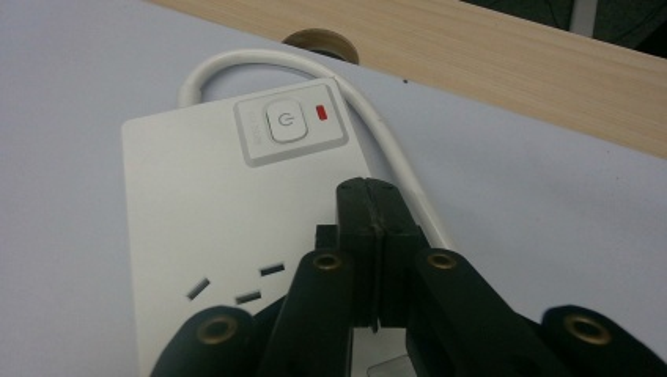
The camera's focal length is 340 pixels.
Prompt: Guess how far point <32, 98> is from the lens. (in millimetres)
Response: 160 mm

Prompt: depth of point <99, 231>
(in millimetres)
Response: 137 mm

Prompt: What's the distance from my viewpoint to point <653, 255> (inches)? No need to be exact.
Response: 6 in

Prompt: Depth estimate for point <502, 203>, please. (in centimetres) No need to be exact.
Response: 15 cm

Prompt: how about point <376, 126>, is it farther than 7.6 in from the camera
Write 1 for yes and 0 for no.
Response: 0

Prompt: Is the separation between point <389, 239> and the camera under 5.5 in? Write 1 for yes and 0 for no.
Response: 1

